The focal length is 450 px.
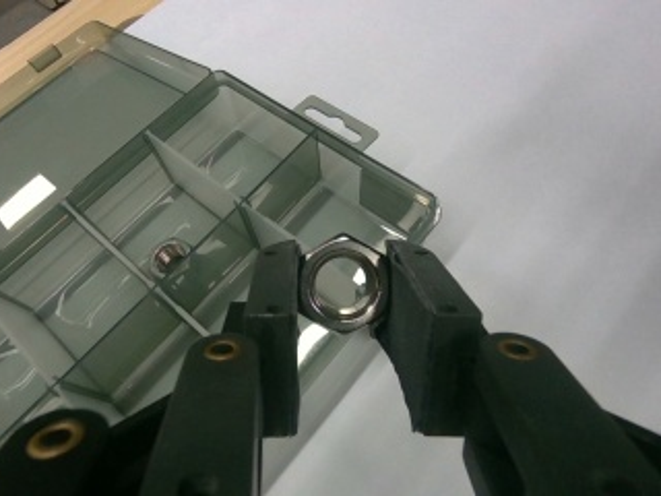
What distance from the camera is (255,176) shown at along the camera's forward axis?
0.238m

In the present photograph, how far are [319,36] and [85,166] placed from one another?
16.5 cm

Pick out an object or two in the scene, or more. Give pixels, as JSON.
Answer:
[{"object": "open compartment box", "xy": [180, 187]}]

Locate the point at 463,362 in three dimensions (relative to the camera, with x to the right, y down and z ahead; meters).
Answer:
(0.021, 0.018, 0.072)

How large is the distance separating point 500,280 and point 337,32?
189 millimetres

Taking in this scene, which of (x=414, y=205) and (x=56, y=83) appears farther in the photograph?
(x=56, y=83)

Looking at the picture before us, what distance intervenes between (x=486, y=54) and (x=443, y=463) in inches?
8.93

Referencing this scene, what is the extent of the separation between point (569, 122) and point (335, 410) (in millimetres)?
193

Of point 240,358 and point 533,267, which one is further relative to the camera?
point 533,267

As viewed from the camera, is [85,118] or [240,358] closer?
[240,358]

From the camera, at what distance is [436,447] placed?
0.582 feet

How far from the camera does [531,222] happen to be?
0.722ft

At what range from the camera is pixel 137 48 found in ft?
0.895

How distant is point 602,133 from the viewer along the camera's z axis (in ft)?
0.793

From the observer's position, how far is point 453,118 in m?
0.251

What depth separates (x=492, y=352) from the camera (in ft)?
0.225

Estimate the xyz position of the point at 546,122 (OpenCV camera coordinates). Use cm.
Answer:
(11.6, -6.7, 24.7)

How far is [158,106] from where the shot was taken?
0.846ft
